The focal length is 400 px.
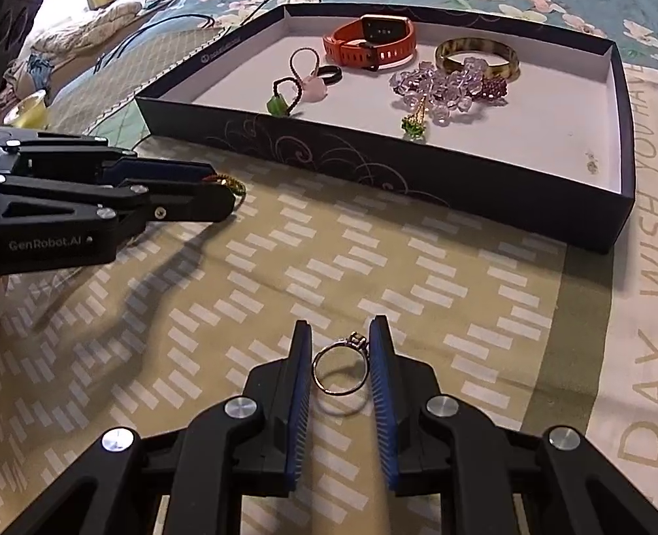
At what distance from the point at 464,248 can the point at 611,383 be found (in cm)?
8.0

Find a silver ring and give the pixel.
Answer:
[338,366]

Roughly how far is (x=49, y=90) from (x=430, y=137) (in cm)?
216.0

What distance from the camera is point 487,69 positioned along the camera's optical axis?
0.739ft

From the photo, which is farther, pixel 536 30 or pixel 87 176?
pixel 536 30

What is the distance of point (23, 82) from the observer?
4.573ft

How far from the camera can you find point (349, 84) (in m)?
0.25

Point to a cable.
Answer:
(209, 19)

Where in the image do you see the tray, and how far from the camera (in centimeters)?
[335,154], 18.3 centimeters

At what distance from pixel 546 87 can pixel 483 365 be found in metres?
0.20

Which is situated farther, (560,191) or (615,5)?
(615,5)

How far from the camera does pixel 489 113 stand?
21.0 cm

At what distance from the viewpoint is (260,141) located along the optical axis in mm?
206

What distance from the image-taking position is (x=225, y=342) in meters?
0.15

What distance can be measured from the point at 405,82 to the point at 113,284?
0.667 ft

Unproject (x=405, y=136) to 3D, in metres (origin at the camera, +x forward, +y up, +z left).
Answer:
(0.208, 0.071, -0.042)

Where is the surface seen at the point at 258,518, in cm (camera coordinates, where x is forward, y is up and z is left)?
(10.6, -7.9, 2.2)

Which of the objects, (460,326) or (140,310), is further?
(140,310)

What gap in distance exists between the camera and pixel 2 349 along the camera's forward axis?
0.527 ft

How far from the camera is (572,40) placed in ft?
0.72
